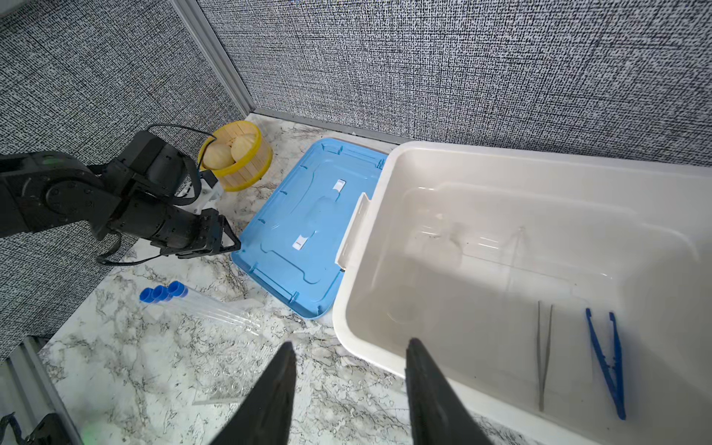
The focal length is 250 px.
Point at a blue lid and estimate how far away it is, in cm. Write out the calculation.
Location: (290, 240)
Edges: (275, 297), (333, 139)
Span in pixels = sqrt((333 - 275)^2 + (297 - 139)^2) = 168 px
Real span ≈ 35.1 cm
Distance from the camera = focal length * real span / span in pixels = 250 * 35.1 / 168 = 52.2 cm
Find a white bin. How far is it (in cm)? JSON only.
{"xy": [485, 230], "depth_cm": 37.2}
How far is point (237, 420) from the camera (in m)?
0.06
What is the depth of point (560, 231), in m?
0.31
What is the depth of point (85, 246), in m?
0.58
